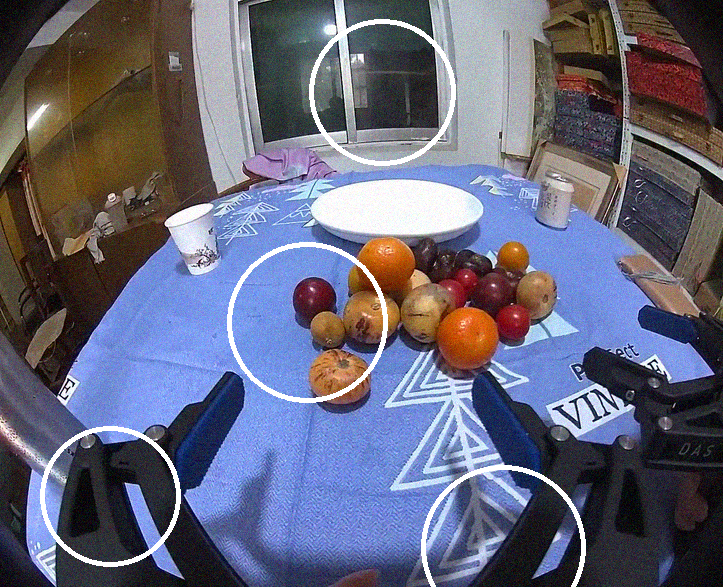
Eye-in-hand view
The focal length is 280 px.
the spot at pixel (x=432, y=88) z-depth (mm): 1235
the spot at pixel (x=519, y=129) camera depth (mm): 1221
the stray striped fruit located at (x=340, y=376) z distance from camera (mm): 168
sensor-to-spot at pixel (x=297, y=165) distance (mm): 1099
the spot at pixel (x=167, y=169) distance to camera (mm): 904
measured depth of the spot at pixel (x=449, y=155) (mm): 1383
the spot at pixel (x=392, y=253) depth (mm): 209
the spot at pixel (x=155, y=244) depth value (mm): 936
